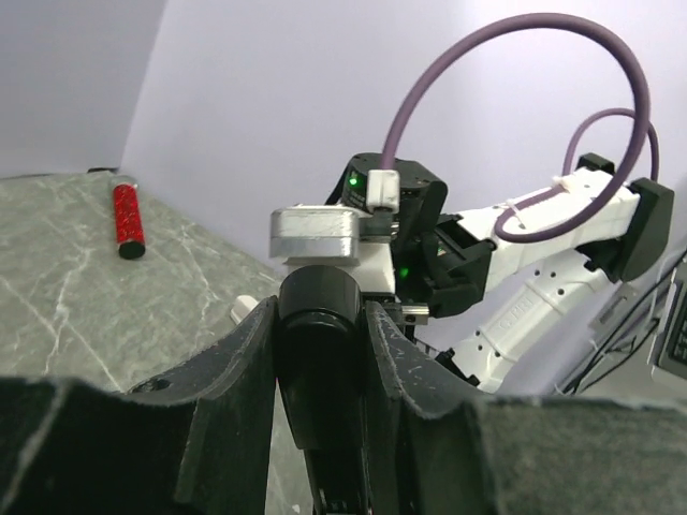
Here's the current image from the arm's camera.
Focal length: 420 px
The point at 112,220 is how far from the camera, in cm? Number only. Answer: 72.0
The point at 23,226 is how far from the camera, in cm? Number only. Answer: 59.9
The point at 290,121 is how far from the camera, in cm? Number only. Answer: 78.7
The point at 411,313 is how far from the camera, in cm? Number only. Answer: 23.5
The point at 352,47 is how far from the camera, in cm? Number only. Answer: 72.3
The point at 114,38 is how far from the camera, in cm? Number only. Answer: 72.8
